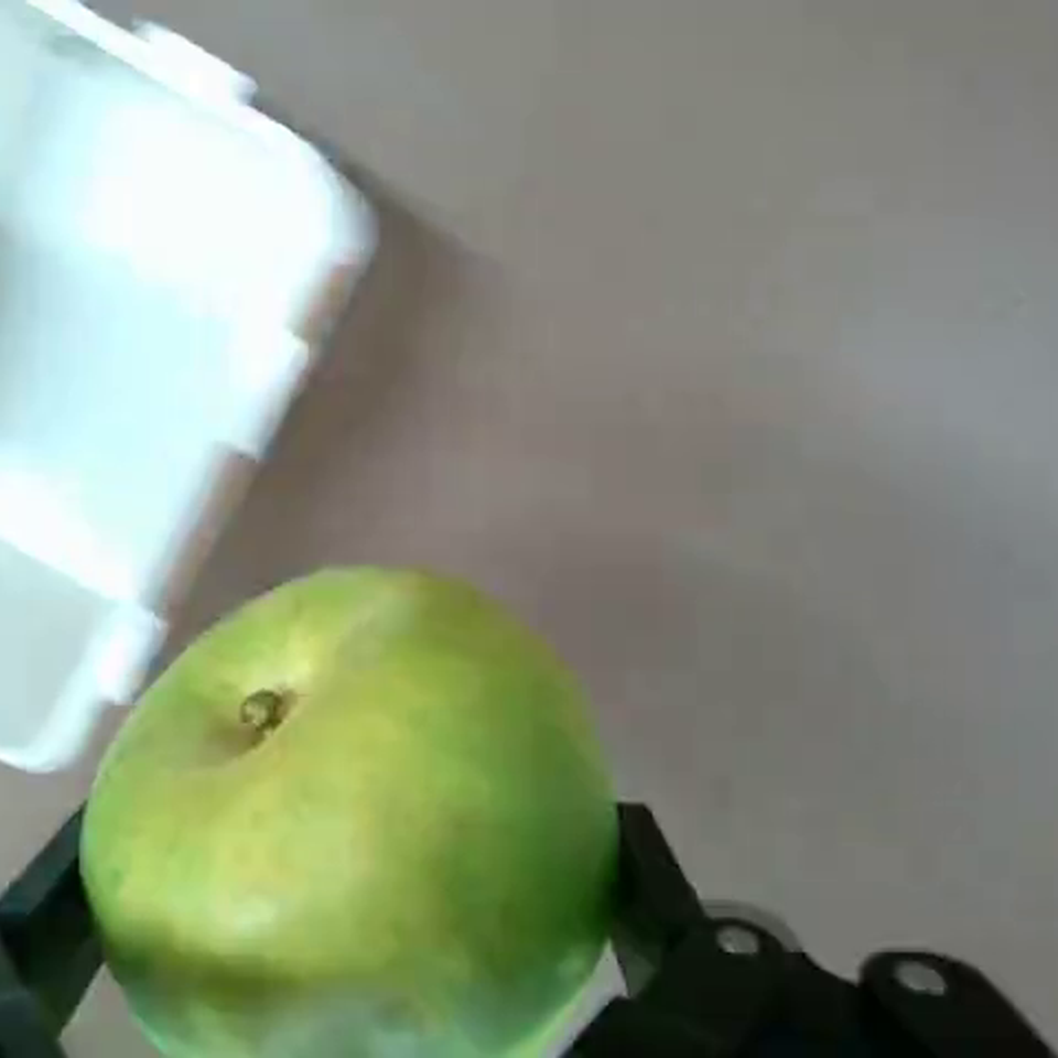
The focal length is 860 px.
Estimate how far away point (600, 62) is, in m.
0.280
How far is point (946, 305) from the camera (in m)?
0.290
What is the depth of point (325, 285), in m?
0.315
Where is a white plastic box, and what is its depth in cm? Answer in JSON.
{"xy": [29, 276], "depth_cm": 32.2}
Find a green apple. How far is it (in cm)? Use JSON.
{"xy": [349, 836], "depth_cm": 10.4}
